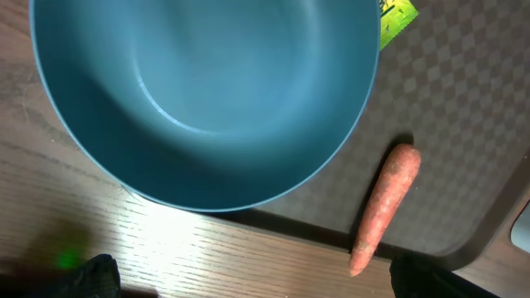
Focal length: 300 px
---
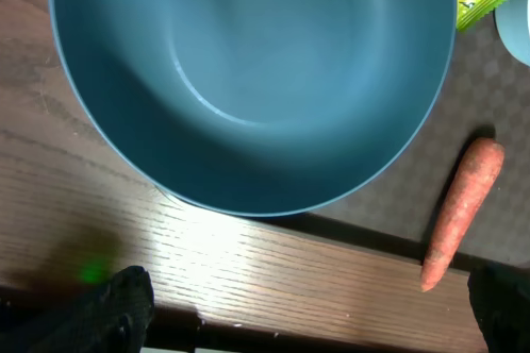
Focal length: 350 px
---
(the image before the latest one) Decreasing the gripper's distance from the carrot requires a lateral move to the right.
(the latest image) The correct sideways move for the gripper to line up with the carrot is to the right.
